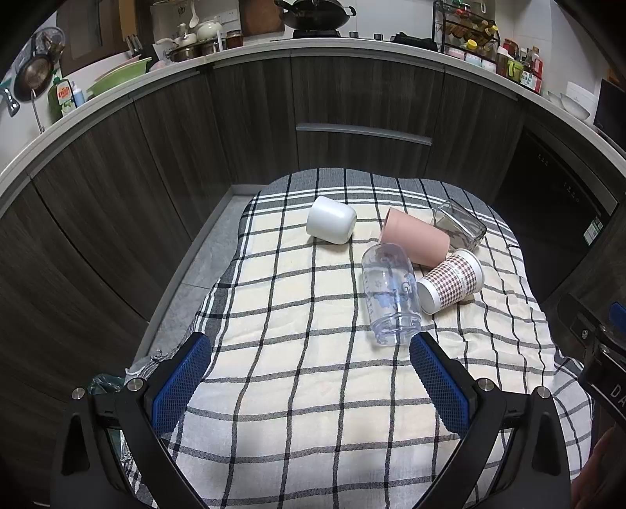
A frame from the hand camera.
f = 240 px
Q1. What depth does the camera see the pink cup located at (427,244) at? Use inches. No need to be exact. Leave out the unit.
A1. 13

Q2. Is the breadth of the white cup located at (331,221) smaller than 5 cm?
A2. no

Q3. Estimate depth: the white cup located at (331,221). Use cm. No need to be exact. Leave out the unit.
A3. 36

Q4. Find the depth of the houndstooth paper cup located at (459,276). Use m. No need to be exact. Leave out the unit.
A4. 0.28

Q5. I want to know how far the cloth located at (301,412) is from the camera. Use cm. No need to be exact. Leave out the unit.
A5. 24

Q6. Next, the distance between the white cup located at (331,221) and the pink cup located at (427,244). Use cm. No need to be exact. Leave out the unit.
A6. 15

